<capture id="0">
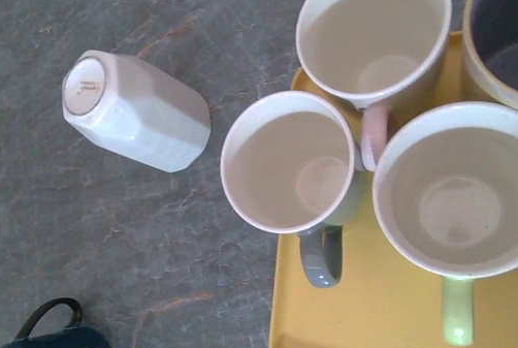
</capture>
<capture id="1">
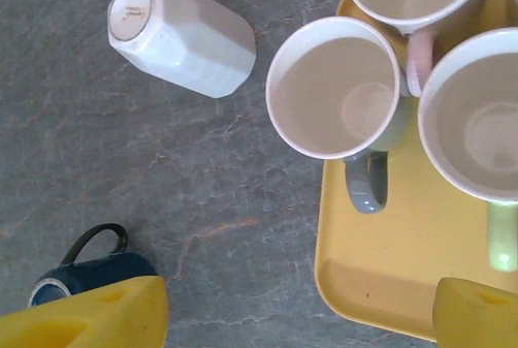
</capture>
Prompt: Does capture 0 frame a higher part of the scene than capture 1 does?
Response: yes

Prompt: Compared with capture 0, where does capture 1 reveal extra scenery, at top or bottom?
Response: bottom

